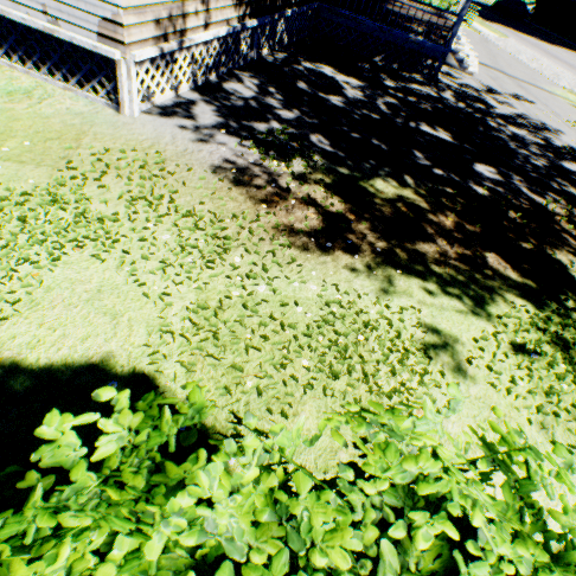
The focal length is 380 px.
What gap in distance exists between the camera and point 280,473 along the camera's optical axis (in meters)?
1.26

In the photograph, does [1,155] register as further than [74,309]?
Yes

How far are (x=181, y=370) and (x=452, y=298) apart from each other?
371 cm

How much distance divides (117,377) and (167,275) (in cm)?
129

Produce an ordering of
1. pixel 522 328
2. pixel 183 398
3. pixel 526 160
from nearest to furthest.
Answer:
pixel 183 398 < pixel 522 328 < pixel 526 160

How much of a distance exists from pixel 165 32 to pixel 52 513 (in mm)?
7714

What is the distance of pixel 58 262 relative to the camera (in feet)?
14.2

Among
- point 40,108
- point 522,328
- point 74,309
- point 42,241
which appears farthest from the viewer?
point 40,108

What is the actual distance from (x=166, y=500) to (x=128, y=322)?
309 cm

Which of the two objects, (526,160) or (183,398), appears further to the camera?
(526,160)

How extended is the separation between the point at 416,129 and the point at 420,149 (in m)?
1.21

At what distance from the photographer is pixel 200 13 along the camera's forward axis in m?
7.21

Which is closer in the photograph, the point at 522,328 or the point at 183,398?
the point at 183,398

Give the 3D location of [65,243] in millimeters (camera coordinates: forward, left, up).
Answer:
(4528, 2566, 532)

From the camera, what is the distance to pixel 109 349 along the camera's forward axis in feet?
12.4

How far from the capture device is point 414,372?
13.8ft

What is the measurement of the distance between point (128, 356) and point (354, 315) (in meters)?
2.53

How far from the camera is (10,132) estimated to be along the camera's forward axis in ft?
18.9

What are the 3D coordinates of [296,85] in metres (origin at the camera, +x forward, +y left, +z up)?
(9.68, -0.24, 5.36)

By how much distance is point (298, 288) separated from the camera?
479 centimetres

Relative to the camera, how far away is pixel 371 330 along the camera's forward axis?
4.53 metres

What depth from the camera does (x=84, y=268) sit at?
14.3 feet

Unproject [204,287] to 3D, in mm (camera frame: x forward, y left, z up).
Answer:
(4507, 967, 21)
